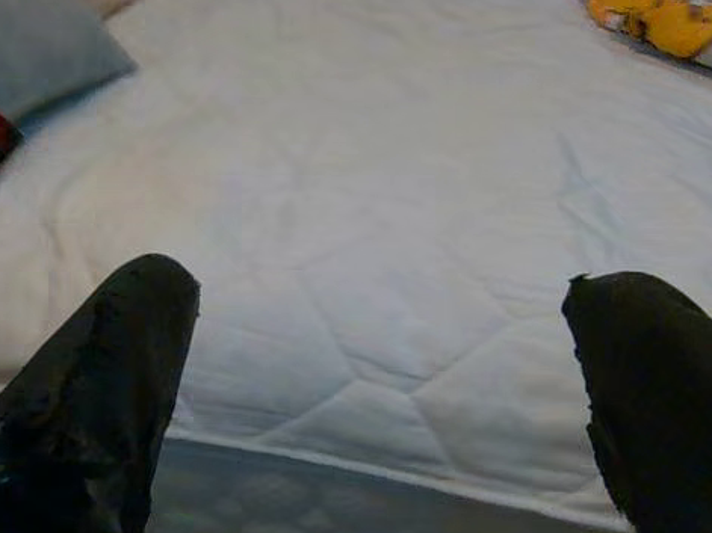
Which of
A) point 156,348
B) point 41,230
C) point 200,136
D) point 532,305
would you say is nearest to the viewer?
point 156,348

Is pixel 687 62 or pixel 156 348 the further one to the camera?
pixel 687 62

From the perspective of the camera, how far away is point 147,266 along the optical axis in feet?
0.307

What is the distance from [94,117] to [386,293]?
0.417 metres

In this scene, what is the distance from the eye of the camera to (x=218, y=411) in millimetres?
435

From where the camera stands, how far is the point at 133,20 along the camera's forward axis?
928mm

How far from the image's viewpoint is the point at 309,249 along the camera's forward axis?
48.2 centimetres

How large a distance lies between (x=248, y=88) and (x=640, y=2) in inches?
21.75

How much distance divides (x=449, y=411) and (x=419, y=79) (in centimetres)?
43.9

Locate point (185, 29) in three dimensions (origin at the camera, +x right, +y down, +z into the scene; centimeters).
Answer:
(-25.2, -34.8, 88.4)

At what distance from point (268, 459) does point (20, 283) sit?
0.793 ft

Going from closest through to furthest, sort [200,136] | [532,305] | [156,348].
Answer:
[156,348]
[532,305]
[200,136]

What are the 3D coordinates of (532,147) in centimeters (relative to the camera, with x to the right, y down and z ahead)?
(16.5, -11.2, 58.0)

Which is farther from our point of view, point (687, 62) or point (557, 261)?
point (687, 62)

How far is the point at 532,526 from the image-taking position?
41.8 centimetres

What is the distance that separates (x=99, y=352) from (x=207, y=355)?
14.97 inches

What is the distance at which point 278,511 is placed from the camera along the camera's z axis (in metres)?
0.478

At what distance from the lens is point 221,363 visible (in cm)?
43.7

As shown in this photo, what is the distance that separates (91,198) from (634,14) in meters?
0.647

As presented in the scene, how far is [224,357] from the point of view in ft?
1.436

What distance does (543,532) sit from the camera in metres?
0.419

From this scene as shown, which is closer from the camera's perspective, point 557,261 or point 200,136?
point 557,261

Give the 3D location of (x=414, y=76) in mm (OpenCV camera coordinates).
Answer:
(69, -225, 725)
